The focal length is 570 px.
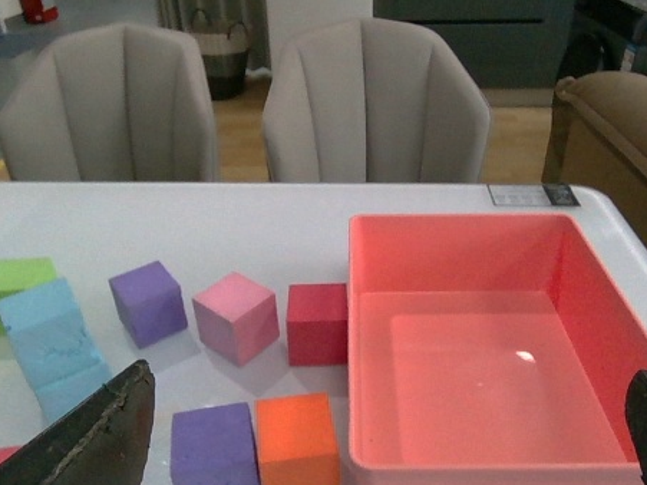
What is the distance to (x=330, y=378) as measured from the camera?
0.571 m

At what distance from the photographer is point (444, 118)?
1132 mm

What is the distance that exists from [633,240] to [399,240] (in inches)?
14.60

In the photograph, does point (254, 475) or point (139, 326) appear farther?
point (139, 326)

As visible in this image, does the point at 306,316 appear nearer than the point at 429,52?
Yes

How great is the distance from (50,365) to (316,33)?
0.840 m

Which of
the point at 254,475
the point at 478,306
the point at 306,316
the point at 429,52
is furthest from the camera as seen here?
the point at 429,52

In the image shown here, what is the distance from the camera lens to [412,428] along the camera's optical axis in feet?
1.658

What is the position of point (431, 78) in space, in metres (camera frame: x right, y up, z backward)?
(0.213, 0.324, -1.128)

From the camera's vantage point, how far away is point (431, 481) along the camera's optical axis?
373 millimetres

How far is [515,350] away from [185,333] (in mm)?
357

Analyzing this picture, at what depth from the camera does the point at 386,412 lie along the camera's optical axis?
52.3 centimetres

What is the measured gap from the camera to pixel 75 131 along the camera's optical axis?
1275 millimetres

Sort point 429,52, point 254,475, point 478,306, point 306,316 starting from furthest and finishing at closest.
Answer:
1. point 429,52
2. point 478,306
3. point 306,316
4. point 254,475

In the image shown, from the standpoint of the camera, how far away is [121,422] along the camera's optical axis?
8.6 centimetres

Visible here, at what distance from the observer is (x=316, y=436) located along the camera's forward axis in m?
0.428

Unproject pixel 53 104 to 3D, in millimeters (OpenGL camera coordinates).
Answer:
(-575, 295, -1240)

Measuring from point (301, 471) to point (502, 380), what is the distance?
0.234 meters

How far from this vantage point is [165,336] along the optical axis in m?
0.625

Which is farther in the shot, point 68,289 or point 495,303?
point 495,303

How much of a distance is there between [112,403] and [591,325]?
1.808 ft

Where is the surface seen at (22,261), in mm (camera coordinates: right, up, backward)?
(-338, -22, -649)

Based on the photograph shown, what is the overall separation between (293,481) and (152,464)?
13.7 centimetres
